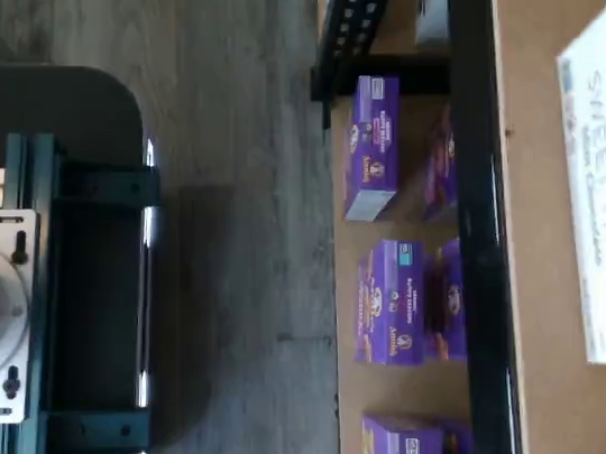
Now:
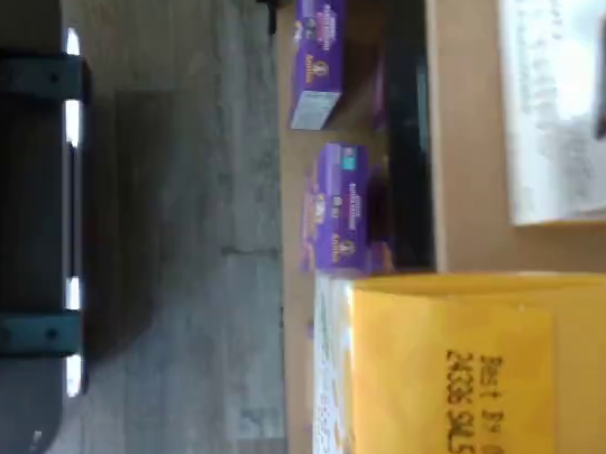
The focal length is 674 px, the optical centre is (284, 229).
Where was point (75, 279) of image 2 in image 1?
[146, 375]
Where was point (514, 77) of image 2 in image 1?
[586, 230]
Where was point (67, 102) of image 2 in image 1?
[146, 209]
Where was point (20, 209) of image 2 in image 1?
[99, 308]
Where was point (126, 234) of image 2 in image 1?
[186, 322]
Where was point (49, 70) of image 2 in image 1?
[131, 181]
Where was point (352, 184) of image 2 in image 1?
[409, 279]
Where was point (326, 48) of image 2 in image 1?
[382, 150]
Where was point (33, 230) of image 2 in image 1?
[110, 328]
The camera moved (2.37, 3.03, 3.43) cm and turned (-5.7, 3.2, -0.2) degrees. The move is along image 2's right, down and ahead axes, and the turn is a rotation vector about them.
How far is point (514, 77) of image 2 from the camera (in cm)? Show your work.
Same point in image 1: (586, 230)
Lens distortion: small
Without the rotation = (586, 230) rotated by (5.7, -3.2, 0.2) degrees = (543, 164)
Shift in y = 164 − 77 = 87 px
Pixels from centre = 164 − 229 = -65 px
Depth = (focal length × move down − pixels from centre × move ahead) / shift = (674 × 3.03 − (-65) × 3.43) / 87 = (2042.22 − (-222.95)) / 87 = 2265.17 / 87 = 26.0 cm
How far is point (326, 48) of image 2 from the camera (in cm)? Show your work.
Same point in image 1: (382, 150)
Lens distortion: small
Without the rotation = (382, 150) rotated by (5.7, -3.2, 0.2) degrees = (346, 82)
Shift in y = 82 − 48 = 34 px
Pixels from centre = 82 − 229 = -147 px
Depth = (focal length × move down − pixels from centre × move ahead) / shift = (674 × 3.03 − (-147) × 3.43) / 34 = (2042.22 − (-504.21)) / 34 = 2546.43 / 34 = 74.9 cm
